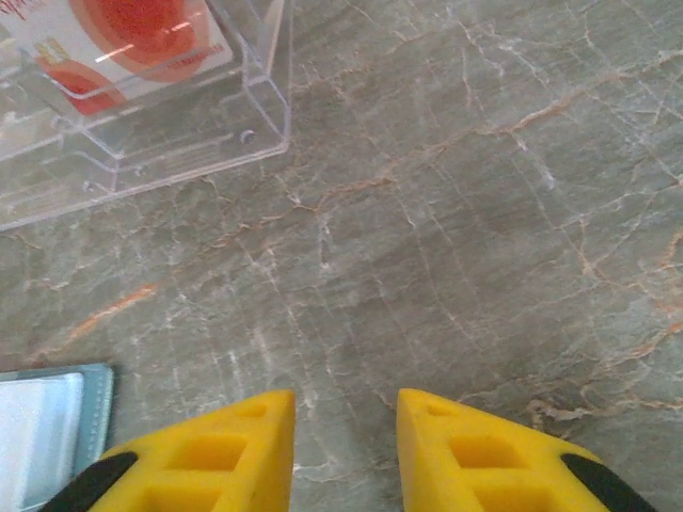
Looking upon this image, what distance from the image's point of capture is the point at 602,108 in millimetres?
130

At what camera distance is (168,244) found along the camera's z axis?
0.184 metres

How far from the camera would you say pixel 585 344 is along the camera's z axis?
113 mm

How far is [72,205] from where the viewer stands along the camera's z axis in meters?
0.217

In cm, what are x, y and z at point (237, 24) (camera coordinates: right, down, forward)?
(-4.5, -9.4, 17.0)

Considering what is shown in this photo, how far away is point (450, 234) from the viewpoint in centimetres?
13.6

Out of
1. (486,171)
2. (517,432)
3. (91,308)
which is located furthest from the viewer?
(91,308)

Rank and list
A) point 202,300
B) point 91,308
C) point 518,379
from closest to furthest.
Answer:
point 518,379 → point 202,300 → point 91,308

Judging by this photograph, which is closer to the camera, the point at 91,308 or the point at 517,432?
the point at 517,432

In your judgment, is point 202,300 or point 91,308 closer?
point 202,300

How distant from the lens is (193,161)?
192 millimetres

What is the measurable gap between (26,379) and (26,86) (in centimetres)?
13.8

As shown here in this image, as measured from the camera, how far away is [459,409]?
7.9 centimetres

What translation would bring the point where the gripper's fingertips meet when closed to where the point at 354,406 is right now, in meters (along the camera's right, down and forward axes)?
(0.002, 0.014, 0.038)

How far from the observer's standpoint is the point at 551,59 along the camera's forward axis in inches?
5.55

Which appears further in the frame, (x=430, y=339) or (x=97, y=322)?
(x=97, y=322)

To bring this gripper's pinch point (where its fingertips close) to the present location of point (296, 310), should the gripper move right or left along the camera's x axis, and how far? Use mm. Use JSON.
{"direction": "left", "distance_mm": 18}

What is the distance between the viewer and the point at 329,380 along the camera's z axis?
0.138 metres

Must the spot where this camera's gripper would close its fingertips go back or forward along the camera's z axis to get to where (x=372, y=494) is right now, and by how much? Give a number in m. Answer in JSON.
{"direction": "forward", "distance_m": 0.029}

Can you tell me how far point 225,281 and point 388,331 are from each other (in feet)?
0.231

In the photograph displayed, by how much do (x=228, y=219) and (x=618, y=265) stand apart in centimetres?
13.9

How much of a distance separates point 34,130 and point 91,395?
136 millimetres

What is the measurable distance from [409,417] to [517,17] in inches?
5.78

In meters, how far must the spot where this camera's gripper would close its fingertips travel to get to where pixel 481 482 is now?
0.041

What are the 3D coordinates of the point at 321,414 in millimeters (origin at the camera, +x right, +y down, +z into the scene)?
(-8, 53, 135)

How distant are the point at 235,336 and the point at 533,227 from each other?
11.0cm

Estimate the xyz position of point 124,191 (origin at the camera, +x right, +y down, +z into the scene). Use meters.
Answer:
(-0.110, -0.030, 0.205)
